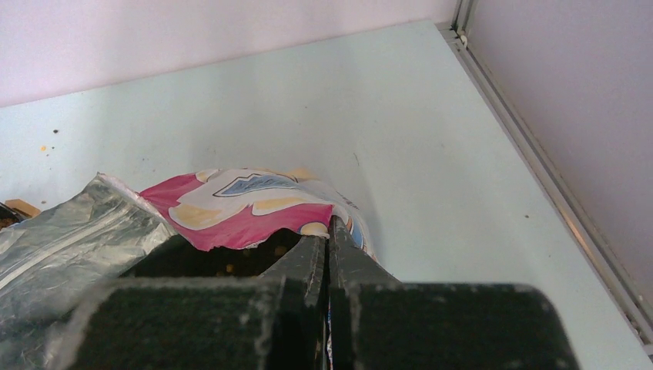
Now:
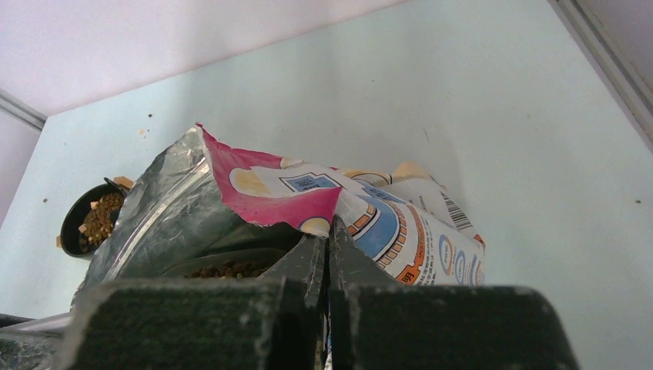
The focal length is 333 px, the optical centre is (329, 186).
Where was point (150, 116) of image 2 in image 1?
[56, 131]
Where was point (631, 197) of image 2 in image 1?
[521, 213]
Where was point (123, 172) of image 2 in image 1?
[18, 194]
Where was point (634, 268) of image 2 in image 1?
[526, 271]
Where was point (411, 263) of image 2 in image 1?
hidden
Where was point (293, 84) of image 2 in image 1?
[224, 106]
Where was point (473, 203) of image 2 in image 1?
[399, 221]
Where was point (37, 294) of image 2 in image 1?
out of view
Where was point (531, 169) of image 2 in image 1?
[446, 190]
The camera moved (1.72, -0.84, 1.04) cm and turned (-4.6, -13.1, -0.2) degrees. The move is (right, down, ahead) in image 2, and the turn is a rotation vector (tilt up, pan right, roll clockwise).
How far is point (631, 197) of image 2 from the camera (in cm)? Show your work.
In image 1: (521, 213)
Lens distortion: small
Without the rotation = (521, 213) rotated by (4.6, 13.1, 0.2) degrees = (639, 190)
Disparity in x = 639 - 631 = 8 px, too small to triangulate
Estimated depth ≈ 38.1 cm
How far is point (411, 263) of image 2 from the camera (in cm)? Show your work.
In image 1: hidden, so can't triangulate
Estimated depth ≈ 16.7 cm
